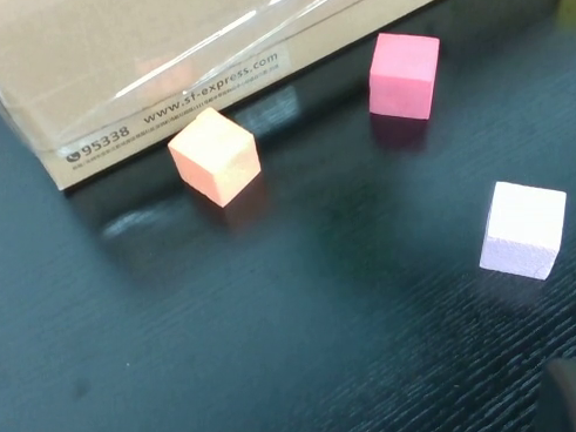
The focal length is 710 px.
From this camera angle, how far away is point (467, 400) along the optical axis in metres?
0.354

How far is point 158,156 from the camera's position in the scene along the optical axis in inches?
18.28

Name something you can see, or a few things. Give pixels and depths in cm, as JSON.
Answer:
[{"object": "pale cube", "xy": [522, 229], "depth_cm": 36.5}, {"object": "tabletop", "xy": [295, 385], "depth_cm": 36.9}]

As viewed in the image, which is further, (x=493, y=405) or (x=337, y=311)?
(x=337, y=311)

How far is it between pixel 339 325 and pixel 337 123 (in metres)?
0.144

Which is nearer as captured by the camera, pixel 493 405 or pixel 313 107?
pixel 493 405

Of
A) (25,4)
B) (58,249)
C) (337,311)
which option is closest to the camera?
(25,4)

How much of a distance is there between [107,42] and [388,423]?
0.246 meters

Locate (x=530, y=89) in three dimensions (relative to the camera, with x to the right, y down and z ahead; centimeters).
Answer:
(15.8, -8.2, 46.0)

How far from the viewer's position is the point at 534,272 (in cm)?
38.3

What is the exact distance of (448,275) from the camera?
39.4 centimetres

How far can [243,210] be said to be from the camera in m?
0.434

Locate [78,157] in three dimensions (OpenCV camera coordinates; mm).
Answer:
(-127, -35, 437)

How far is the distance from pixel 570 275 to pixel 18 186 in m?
0.341

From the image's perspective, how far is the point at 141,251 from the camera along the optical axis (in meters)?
0.426

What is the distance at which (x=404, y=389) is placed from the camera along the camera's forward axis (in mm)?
361

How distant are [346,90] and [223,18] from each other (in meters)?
0.104

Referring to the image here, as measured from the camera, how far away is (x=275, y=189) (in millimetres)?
440
